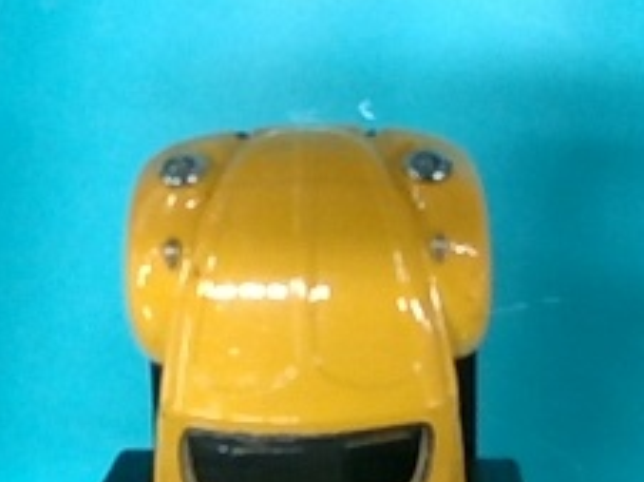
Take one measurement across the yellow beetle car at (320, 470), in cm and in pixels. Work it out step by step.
True size ~ 3.8 cm
Edge pixels: (155, 470), (465, 470)
Size in pixels = 465 - 155 = 310 px
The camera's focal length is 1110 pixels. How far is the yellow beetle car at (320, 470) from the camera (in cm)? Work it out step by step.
Depth = focal length * true size / size in pixels = 1110 * 3.8 / 310 = 13.6 cm
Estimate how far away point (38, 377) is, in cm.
32.3
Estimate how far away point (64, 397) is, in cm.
32.3
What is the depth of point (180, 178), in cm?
15.0
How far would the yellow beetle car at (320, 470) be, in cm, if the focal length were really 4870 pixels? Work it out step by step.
Depth = focal length * true size / size in pixels = 4870 * 3.8 / 310 = 59.7 cm
